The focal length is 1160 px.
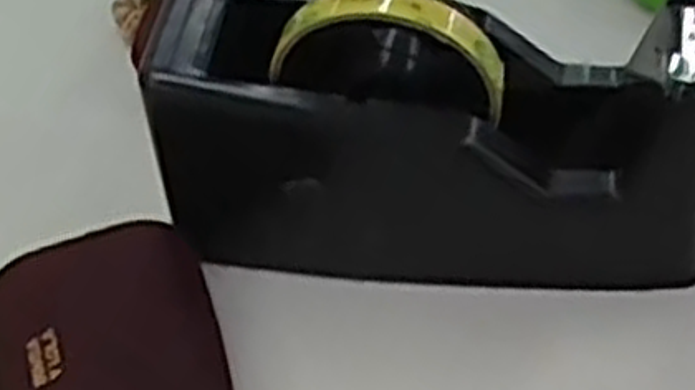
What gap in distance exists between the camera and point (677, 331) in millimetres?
470

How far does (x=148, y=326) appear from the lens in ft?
1.349

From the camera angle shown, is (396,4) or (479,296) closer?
(396,4)

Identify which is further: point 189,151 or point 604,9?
point 604,9

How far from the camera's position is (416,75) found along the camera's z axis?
16.06 inches

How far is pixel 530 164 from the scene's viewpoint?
0.397 m

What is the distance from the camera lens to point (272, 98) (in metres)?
0.397

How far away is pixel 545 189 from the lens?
1.312ft

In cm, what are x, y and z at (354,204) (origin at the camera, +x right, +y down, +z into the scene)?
(0.3, 0.3, 42.2)

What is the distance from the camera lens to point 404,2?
0.380 metres

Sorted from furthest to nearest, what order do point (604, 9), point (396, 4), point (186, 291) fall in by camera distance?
point (604, 9) → point (186, 291) → point (396, 4)

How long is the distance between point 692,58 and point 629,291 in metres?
0.096

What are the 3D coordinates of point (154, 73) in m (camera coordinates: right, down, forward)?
(-0.066, -0.041, 0.398)

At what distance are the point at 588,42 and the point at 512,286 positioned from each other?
16.3cm

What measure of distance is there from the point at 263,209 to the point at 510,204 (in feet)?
0.302

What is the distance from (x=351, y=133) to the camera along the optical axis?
400 mm

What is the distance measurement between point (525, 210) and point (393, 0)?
87 mm

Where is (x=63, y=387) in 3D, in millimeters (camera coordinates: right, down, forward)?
(-97, 66, 398)

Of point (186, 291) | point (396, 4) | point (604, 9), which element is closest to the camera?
point (396, 4)

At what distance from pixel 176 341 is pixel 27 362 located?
5.2 centimetres

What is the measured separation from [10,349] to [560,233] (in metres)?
0.200

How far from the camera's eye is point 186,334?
1.347 feet

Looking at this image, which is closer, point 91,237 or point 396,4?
point 396,4
